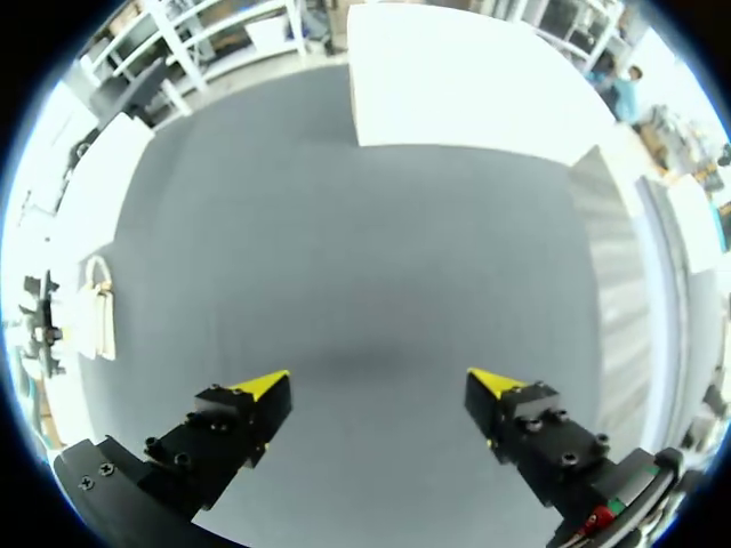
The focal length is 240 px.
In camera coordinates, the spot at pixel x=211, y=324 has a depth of 25 centimetres.
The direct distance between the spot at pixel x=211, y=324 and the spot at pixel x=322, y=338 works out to 15 centimetres.
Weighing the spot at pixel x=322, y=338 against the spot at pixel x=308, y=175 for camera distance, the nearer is the spot at pixel x=322, y=338.
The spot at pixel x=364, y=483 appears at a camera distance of 21 centimetres.
